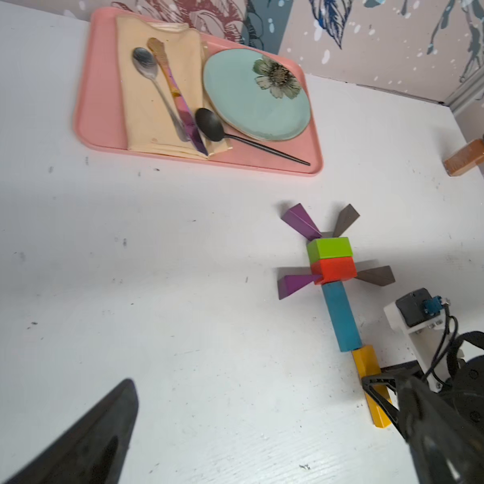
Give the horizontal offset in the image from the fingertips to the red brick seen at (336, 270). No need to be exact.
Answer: It's 10 centimetres right.
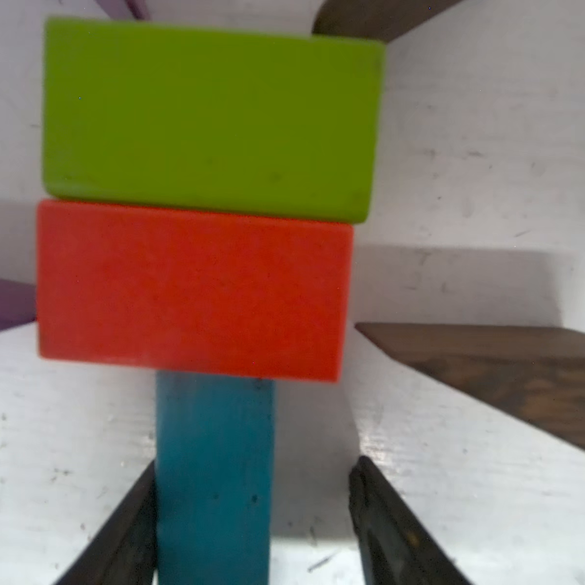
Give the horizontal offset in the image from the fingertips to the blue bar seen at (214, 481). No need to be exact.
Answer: It's 1 centimetre left.
